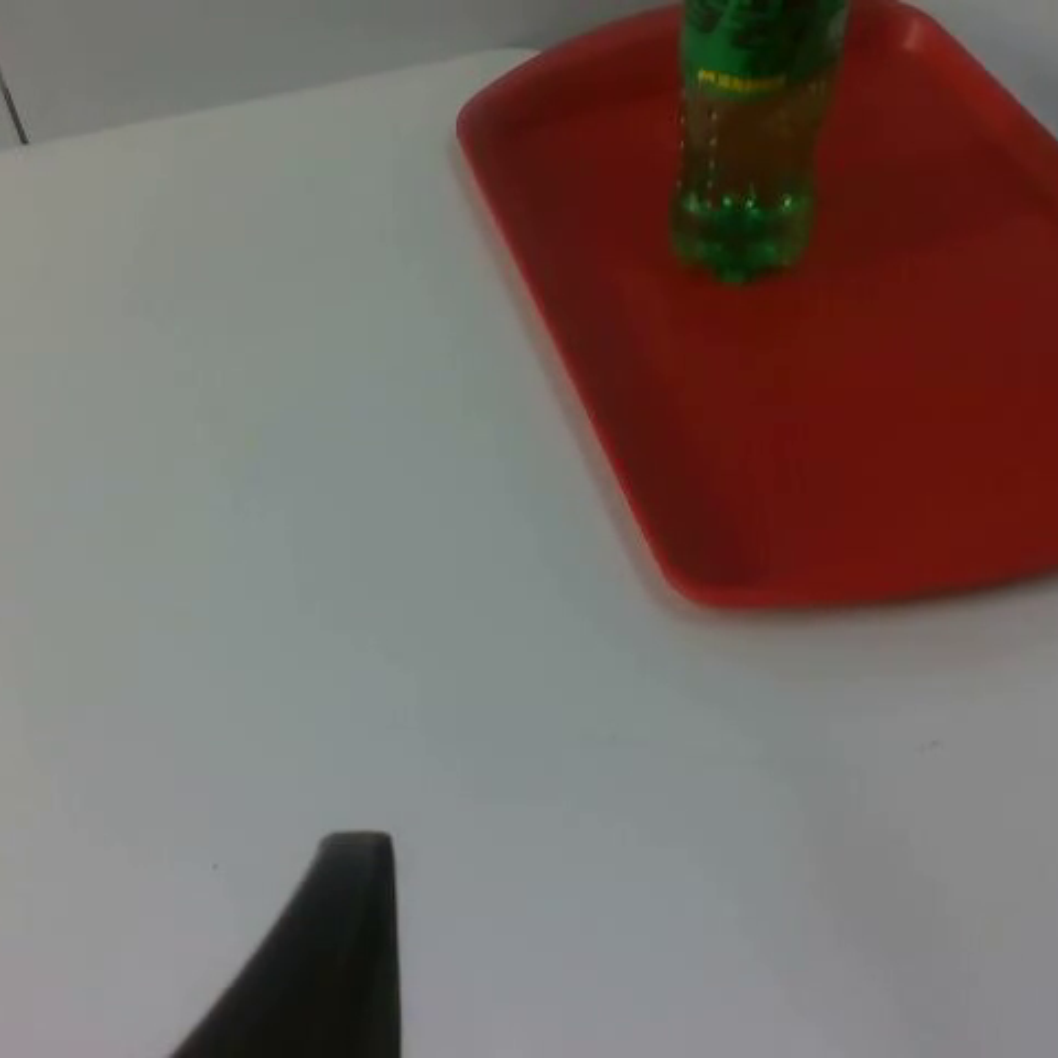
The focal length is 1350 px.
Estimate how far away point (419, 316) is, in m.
0.613
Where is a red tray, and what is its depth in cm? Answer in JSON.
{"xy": [889, 419], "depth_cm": 54.1}
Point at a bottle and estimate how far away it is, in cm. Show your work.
Pixel: (757, 56)
Endpoints: (681, 135), (815, 142)
Apparent span = sqrt((815 - 681)^2 + (142 - 135)^2) = 134 px
Real span: about 5.4 cm
Depth = focal length * real span / apparent span = 1350 * 5.4 / 134 = 54.4 cm
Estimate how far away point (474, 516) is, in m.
0.532
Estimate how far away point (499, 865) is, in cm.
43.6
